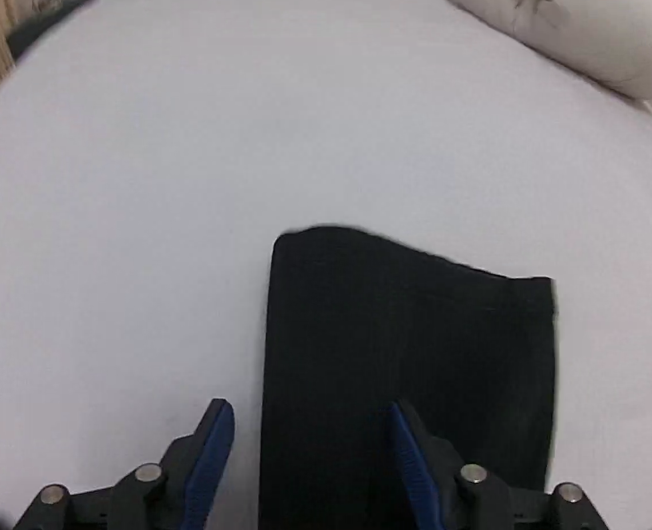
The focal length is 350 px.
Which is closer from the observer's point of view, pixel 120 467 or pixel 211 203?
pixel 120 467

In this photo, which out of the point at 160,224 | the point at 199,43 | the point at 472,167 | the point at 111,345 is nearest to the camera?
the point at 111,345

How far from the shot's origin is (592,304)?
210 mm

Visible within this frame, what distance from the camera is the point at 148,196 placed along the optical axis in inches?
8.31

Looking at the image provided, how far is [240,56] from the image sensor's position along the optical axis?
1.076 ft

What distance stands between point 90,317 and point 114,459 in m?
0.080

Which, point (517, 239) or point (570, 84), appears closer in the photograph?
point (517, 239)

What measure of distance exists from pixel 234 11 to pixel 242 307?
490mm

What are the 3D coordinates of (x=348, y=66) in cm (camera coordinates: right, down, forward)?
(2.5, -21.1, 33.3)

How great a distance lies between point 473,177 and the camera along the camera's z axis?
10.15 inches

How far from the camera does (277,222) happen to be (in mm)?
209

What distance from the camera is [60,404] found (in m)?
0.135

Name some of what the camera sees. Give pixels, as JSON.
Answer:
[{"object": "rolled beige duvet", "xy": [554, 15]}, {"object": "pant leg", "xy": [412, 375]}]

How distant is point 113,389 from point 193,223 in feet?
0.348

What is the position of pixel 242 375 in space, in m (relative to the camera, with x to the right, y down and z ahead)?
(-0.040, 0.052, 0.159)

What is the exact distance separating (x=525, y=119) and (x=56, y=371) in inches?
18.98

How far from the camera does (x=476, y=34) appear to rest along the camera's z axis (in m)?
0.502

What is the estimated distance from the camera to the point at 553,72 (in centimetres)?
49.6
